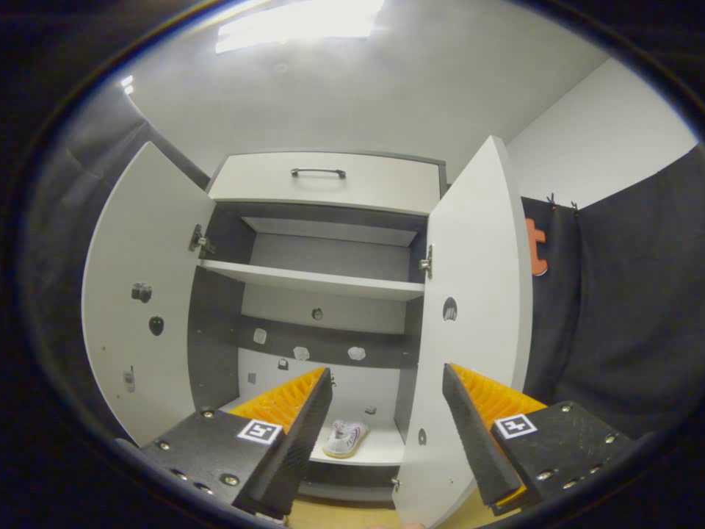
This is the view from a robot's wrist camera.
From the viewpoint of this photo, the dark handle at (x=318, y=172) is 0.422 metres away.
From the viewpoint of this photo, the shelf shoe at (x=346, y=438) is 0.427 metres away.
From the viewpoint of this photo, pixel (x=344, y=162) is 0.428 metres away.
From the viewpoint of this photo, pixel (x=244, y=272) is 0.415 metres away.
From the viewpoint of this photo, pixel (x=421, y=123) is 1.456 metres away.
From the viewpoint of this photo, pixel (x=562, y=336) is 0.553 metres away.
